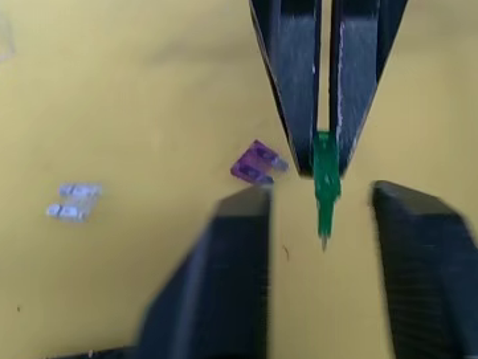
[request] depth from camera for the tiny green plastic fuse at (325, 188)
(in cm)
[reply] 10.1 centimeters
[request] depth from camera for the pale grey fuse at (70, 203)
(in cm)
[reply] 21.8 centimeters
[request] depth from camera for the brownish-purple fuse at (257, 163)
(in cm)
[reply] 22.1 centimeters
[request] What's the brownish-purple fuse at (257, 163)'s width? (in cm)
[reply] 1.8 centimeters
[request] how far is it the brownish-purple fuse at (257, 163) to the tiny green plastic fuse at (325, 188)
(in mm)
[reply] 121 millimeters
